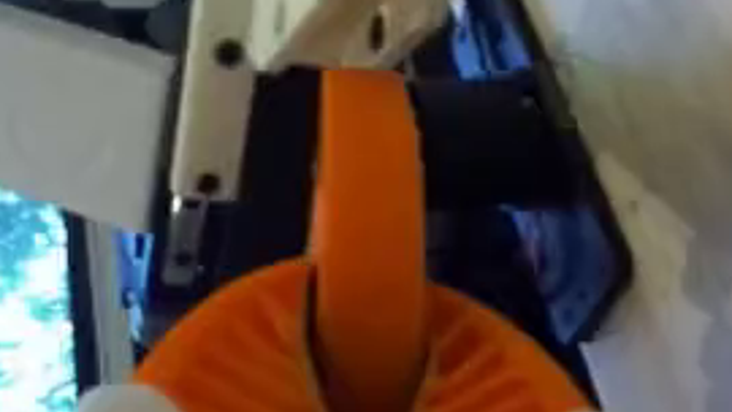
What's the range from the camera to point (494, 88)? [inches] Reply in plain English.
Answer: It's roughly 18.6 inches from the lens.
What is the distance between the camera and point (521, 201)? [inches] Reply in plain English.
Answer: Point (521, 201) sits about 18.7 inches away.
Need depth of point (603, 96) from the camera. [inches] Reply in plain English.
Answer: Its depth is about 17.5 inches.
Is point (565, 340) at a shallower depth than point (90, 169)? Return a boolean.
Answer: False
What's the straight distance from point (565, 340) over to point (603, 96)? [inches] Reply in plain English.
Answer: roughly 4.5 inches
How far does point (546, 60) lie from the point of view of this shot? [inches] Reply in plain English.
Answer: Depth: 19.2 inches.
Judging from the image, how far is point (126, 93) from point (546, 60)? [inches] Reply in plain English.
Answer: Somewhere around 9.8 inches.
